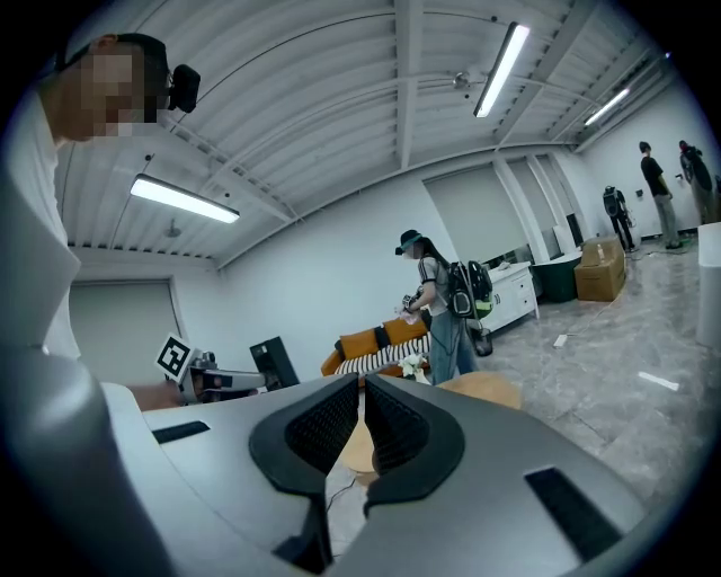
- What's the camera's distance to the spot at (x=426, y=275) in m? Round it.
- About 1.2 metres.
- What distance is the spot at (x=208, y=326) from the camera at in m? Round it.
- About 2.3 metres.
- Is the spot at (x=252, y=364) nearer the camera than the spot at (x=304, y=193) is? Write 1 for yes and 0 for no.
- 0
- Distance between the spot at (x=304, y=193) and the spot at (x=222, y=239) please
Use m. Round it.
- About 1.6 metres.
